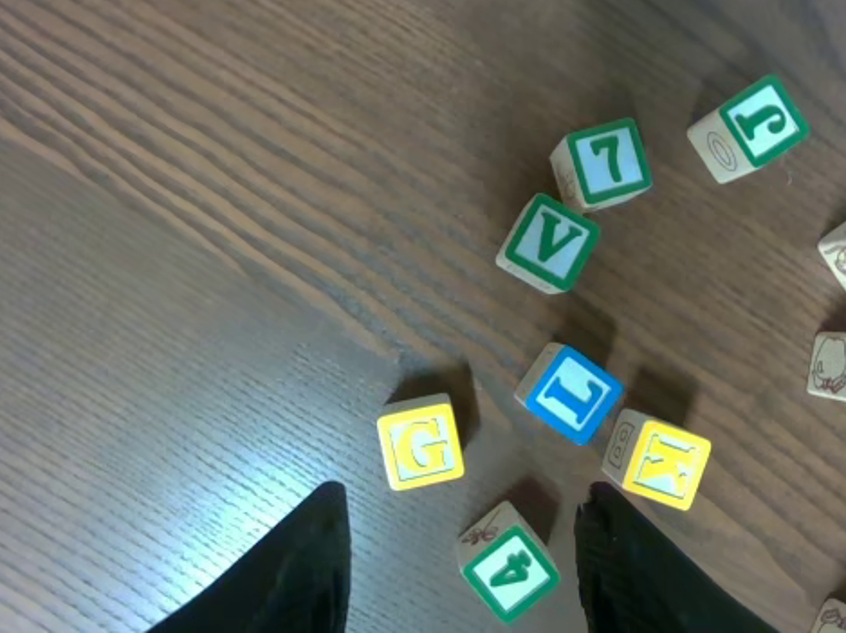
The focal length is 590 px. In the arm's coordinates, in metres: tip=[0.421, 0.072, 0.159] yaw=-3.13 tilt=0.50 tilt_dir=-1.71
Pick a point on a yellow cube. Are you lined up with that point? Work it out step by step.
Yellow cube: at (415, 422)
Spot straight below the gripper: (427, 407)
Error right in the image ≈ -0.005 m
Error up in the image ≈ -0.006 m
Image right, in the arm's axes = (cos(yaw), sin(yaw)) = (cos(-3.13), sin(-3.13)) = (-1.000, -0.012)
Image up, in the arm's axes = (-sin(yaw), cos(yaw)) = (0.012, -1.000)
Move = error right * image right + error up * image up = -0.005 * (-1.000, -0.012) + (-0.006) * (0.012, -1.000) = (0.005, 0.006) m
New position = tip + move = (0.421, 0.072) + (0.005, 0.006) = (0.426, 0.078) m
Length of the move = sqrt(0.005^2 + 0.006^2) = 0.008 m
Lined up (within 0.02 m)? 0.008 < 0.02, so yes
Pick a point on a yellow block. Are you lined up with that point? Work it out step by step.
Yellow block: at (673, 451)
Spot straight below the gripper: (427, 407)
Error right in the image ≈ 0.099 m
Error up in the image ≈ -0.017 m
Image right, in the arm's axes = (cos(yaw), sin(yaw)) = (cos(-3.13), sin(-3.13)) = (-1.000, -0.012)
Image up, in the arm's axes = (-sin(yaw), cos(yaw)) = (0.012, -1.000)
Move = error right * image right + error up * image up = 0.099 * (-1.000, -0.012) + (-0.017) * (0.012, -1.000) = (-0.099, 0.016) m
New position = tip + move = (0.421, 0.072) + (-0.099, 0.016) = (0.322, 0.088) m
Length of the move = sqrt((-0.099)^2 + 0.016^2) = 0.100 m
Lined up (within 0.02 m)? 0.100 >= 0.02, so no
